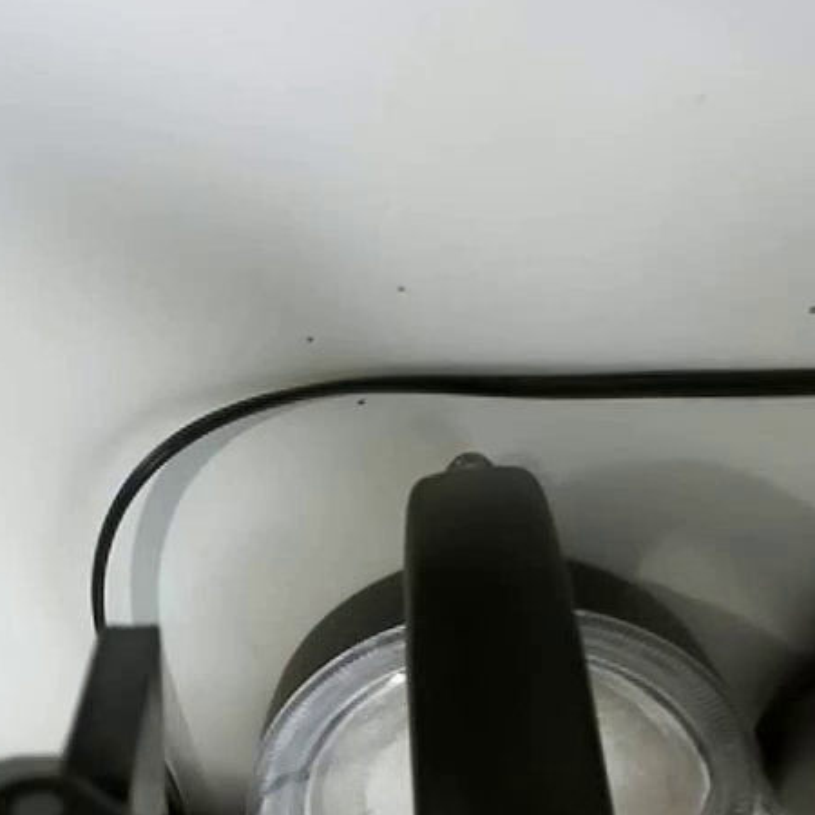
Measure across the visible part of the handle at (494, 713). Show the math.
Real span ≈ 3.5 cm
Opposite edges: (410, 724), (592, 701)
Span in pixels = √((592 - 410)² + (724 - 701)²) = 183 px
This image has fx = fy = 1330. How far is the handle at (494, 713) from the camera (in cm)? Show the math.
Distance = focal length × real span / span in pixels = 1330 × 3.5 / 183 = 25.4 cm
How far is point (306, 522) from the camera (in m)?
0.40
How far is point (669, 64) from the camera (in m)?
0.33
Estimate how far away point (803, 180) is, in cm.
34.1
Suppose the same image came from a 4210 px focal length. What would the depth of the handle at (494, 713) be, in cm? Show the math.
Distance = focal length × real span / span in pixels = 4210 × 3.5 / 183 = 80.5 cm
